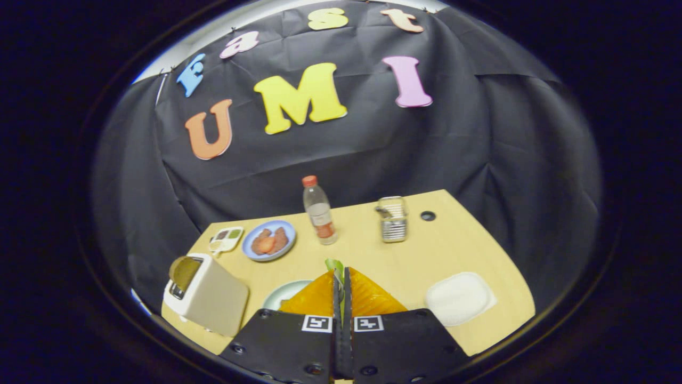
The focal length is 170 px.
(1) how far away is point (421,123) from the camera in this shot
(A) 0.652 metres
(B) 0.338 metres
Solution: A
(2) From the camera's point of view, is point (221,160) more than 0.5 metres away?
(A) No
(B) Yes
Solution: B
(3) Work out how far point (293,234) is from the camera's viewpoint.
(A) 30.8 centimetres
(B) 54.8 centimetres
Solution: B
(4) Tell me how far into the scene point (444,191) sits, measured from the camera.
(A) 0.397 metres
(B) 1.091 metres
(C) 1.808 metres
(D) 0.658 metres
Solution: D
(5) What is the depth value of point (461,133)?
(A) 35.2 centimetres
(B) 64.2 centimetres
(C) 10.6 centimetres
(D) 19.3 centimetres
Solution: B
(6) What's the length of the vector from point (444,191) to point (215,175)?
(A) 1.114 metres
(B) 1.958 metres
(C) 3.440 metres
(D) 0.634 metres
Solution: A
